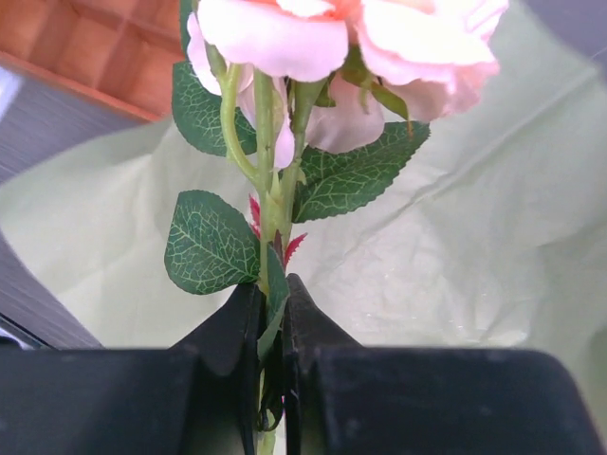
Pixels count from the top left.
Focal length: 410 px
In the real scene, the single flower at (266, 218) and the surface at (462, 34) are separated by 0.063 m, point to point.
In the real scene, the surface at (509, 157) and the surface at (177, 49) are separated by 0.357 m, point to point.
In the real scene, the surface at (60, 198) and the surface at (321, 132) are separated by 0.297 m, point to point.
